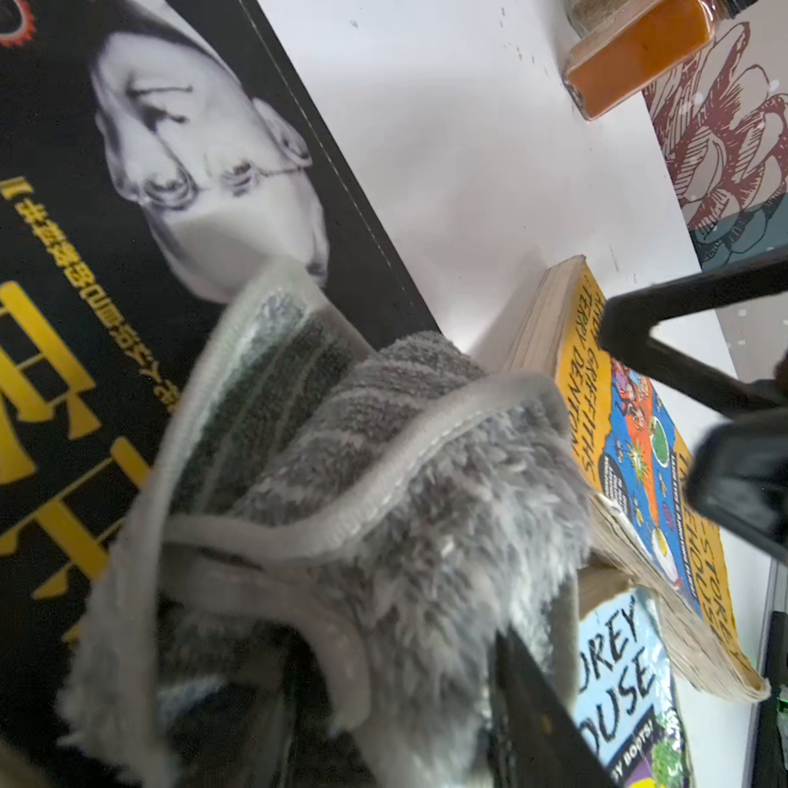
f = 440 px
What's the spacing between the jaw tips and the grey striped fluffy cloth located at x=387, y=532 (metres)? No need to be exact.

0.03

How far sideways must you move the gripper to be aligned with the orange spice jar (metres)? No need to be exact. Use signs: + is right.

0.17

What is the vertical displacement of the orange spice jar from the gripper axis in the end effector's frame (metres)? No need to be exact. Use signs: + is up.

0.15

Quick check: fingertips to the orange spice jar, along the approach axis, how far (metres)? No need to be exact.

0.29

